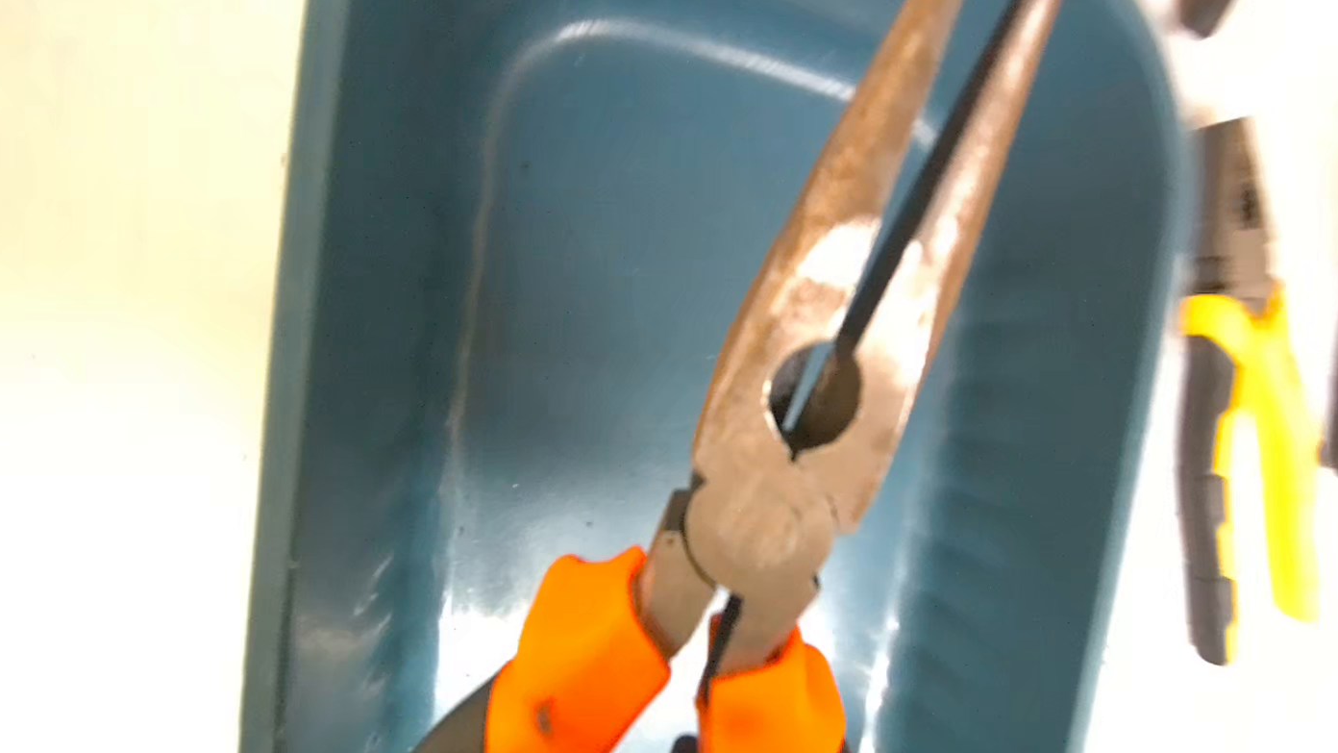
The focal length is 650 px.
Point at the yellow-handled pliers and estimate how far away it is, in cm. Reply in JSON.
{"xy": [1234, 320], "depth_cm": 21.2}
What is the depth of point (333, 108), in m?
0.09
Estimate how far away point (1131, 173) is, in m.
0.14
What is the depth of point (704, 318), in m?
0.17
